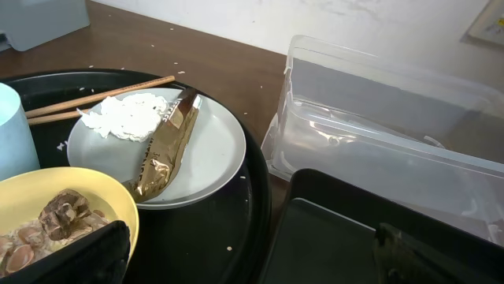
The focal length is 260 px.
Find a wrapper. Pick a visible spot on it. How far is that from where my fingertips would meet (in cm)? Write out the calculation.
Where the fingertips would meet: at (249, 235), depth ≈ 9.5 cm
Wrapper: at (168, 146), depth ≈ 26.6 cm
Forward = object depth − fingertip depth = 26.6 − 9.5 = 17.1 cm
Right of the fingertips ≈ -8.5 cm
Down from the fingertips ≈ -3.0 cm
Total distance = √(forward² + right² + down²) = √(17.1² + (-8.5)² + (-3.0)²) = 19.3 cm
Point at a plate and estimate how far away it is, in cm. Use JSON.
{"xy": [213, 154], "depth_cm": 30.8}
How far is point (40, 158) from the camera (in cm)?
25.9
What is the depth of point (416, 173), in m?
0.269
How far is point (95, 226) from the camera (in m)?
0.204
